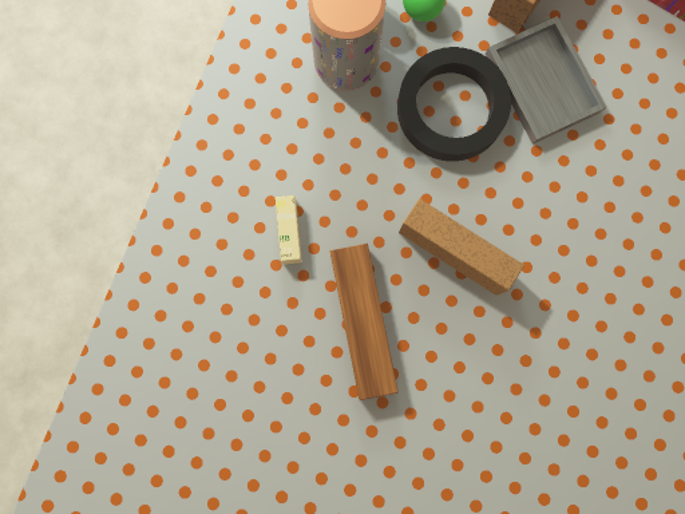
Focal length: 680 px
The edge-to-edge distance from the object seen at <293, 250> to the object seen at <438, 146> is 12.7cm.
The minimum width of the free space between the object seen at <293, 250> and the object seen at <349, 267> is 2.8cm.
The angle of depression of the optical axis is 82 deg.
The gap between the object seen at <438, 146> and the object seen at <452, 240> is 5.7cm.
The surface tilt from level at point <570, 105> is 0 deg.
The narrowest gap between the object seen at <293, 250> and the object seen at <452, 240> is 9.7cm.
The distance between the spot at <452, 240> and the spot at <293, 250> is 14.9cm.
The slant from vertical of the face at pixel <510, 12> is 0 deg.
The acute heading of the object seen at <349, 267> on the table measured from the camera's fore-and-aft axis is 11 deg.
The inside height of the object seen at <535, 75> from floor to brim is 1.0cm.
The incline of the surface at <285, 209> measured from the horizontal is 0 deg.
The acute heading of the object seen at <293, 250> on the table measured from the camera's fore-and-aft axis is 5 deg.
